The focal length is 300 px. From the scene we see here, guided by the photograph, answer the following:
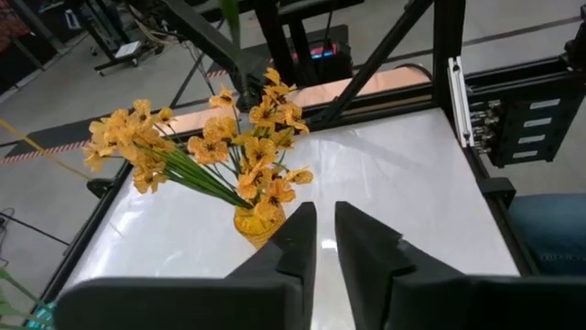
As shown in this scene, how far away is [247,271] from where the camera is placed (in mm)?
61

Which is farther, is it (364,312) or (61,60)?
(61,60)

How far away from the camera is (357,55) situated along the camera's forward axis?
2.56m

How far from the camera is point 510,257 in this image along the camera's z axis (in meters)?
0.36

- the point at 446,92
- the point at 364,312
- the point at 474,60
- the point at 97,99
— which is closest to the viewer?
the point at 364,312

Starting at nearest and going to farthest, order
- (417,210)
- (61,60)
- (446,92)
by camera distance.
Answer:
(417,210) → (446,92) → (61,60)

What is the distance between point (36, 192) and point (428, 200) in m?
3.28

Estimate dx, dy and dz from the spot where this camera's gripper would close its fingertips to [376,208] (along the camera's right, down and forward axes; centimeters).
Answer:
(11.7, 4.4, 35.3)

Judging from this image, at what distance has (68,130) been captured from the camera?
3.23 m

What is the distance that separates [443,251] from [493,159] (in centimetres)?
37.9

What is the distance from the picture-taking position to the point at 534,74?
1.822 ft

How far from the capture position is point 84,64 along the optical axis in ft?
15.53

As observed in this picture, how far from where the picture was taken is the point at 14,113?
13.576 ft

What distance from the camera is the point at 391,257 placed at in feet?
0.21

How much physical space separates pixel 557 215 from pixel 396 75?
0.41 m

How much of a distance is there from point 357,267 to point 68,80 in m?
5.77

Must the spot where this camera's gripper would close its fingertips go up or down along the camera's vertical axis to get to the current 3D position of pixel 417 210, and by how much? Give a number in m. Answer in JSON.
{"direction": "down", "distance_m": 0.044}

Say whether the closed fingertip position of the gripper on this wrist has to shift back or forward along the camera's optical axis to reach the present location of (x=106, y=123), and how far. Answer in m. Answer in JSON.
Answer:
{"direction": "forward", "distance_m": 0.201}

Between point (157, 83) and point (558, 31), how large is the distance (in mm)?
3651

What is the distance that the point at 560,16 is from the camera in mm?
2114

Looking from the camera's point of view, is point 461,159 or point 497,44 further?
point 497,44

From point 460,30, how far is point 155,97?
3.24 metres

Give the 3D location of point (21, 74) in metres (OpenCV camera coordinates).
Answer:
(-4.324, -1.474, 4.644)

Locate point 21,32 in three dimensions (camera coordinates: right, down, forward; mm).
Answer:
(-4211, -2084, 4533)

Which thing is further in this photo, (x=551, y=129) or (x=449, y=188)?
(x=551, y=129)

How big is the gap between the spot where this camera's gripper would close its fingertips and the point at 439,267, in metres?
0.05

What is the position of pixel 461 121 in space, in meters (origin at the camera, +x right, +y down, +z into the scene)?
(0.280, -0.079, 0.499)
